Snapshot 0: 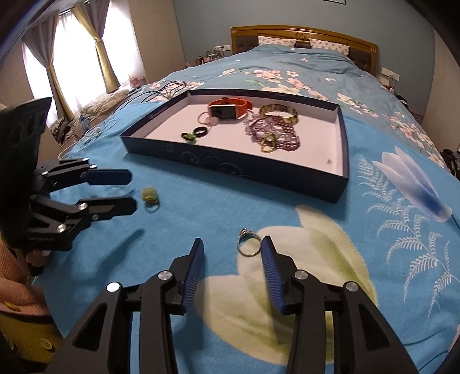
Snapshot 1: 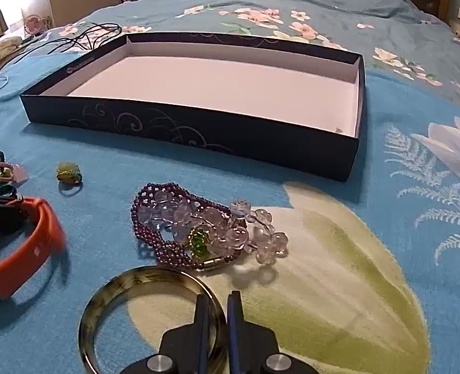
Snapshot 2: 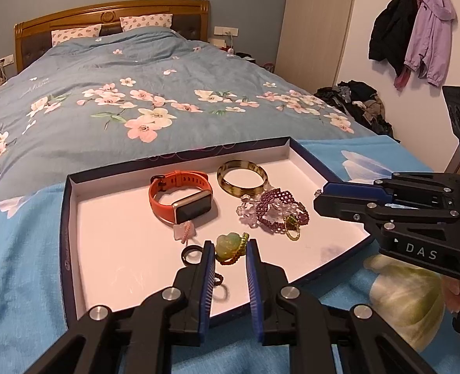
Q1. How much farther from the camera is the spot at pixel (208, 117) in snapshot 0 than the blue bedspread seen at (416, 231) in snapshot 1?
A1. 0.090 m

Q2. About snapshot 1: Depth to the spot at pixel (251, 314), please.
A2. about 0.123 m

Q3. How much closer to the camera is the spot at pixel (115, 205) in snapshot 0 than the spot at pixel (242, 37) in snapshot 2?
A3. 1.992 m

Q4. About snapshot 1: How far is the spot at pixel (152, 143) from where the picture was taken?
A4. about 0.219 m

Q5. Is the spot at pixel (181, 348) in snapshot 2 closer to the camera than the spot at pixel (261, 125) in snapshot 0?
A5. yes

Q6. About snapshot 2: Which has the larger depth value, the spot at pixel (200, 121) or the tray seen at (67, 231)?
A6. the spot at pixel (200, 121)

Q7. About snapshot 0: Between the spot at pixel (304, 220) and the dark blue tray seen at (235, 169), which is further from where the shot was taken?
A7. the dark blue tray seen at (235, 169)

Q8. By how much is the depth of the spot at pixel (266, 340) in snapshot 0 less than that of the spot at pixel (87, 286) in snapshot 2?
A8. 0.077 m

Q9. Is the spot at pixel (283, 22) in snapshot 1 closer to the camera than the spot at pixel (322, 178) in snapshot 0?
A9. no

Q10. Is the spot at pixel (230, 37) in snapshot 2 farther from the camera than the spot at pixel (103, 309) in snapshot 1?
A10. yes

